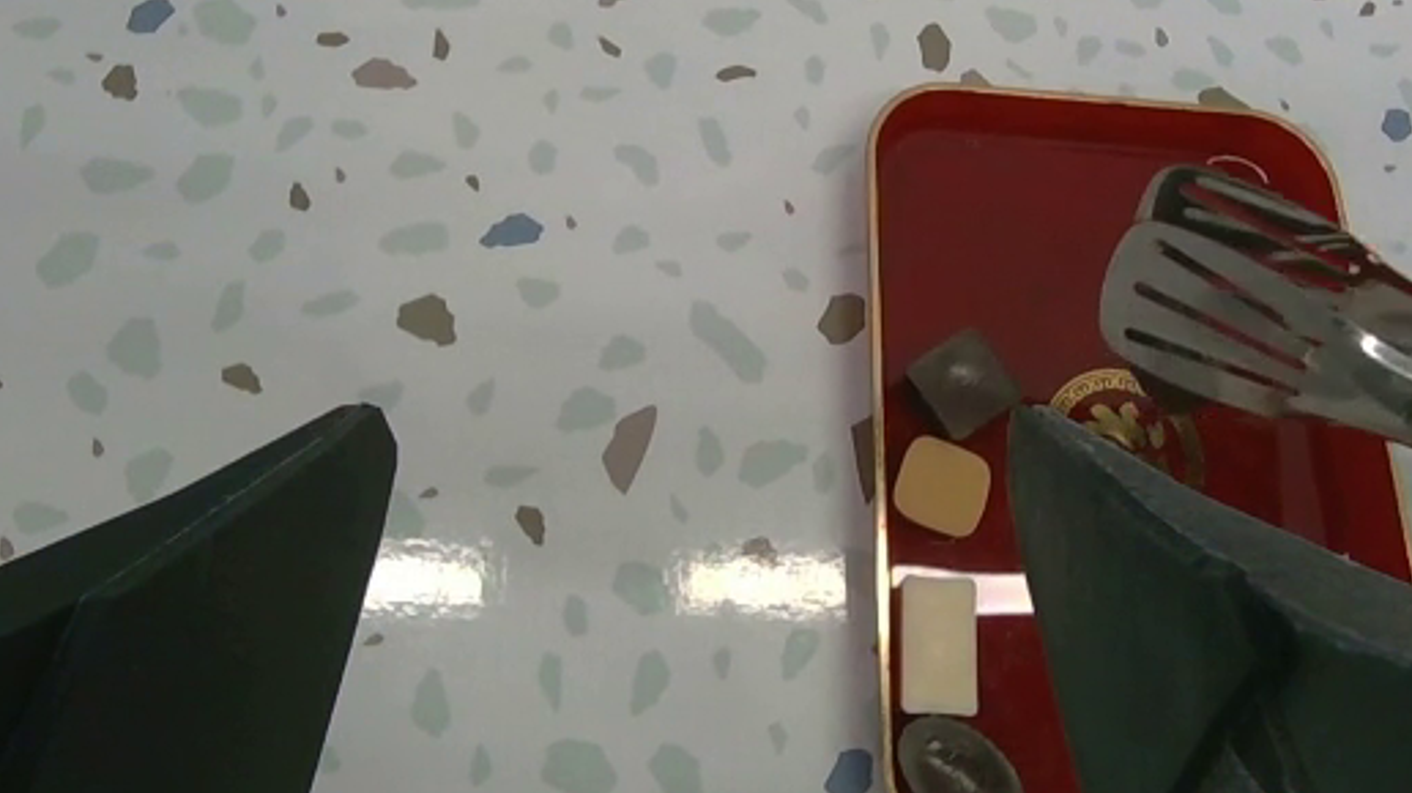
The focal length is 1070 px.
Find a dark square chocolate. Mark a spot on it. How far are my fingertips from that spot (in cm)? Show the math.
Where the fingertips would meet: at (694, 428), depth ≈ 14.8 cm
Dark square chocolate: at (964, 386), depth ≈ 32.4 cm
Forward = object depth − fingertip depth = 32.4 − 14.8 = 17.6 cm
Right of the fingertips ≈ 7.2 cm
Down from the fingertips ≈ 1.6 cm
Straight-line distance = √(forward² + right² + down²) = √(17.6² + 7.2² + 1.6²) = 19.1 cm
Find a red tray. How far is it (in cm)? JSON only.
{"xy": [1005, 195], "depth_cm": 37.3}
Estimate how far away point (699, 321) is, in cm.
34.1
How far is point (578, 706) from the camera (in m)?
0.29
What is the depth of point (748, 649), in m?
0.31
